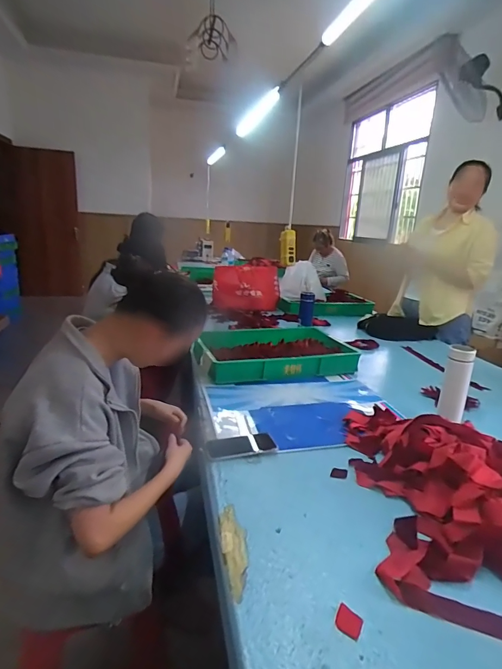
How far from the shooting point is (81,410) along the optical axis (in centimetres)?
65.6

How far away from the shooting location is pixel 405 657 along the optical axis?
487 mm

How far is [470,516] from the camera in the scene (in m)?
0.677

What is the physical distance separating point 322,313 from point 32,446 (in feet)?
6.679

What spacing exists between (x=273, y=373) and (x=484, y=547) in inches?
30.56

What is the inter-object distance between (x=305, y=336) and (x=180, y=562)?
0.992 meters

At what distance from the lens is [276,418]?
3.492 feet

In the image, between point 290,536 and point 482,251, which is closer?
point 290,536

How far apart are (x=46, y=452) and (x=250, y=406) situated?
58.3 centimetres

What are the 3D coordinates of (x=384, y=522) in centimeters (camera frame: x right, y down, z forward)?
(24.3, 34.1, 71.2)

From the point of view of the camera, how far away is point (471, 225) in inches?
71.49

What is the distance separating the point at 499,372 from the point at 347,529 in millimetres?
1124

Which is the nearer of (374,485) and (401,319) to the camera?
(374,485)

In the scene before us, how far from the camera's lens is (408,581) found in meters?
0.589

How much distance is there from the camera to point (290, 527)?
2.258 ft

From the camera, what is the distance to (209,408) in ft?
3.580

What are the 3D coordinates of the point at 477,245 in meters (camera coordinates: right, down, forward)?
(1.008, -0.397, 1.746)

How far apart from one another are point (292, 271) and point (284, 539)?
195.9 cm

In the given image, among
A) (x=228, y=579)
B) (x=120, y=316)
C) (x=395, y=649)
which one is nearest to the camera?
(x=395, y=649)

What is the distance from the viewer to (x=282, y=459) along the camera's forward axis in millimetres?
894

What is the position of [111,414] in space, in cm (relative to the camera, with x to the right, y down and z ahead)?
(-25.4, 14.6, 71.6)

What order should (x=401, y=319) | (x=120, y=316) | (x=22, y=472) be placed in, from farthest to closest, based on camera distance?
(x=401, y=319), (x=120, y=316), (x=22, y=472)

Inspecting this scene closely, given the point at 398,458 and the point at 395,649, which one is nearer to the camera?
the point at 395,649
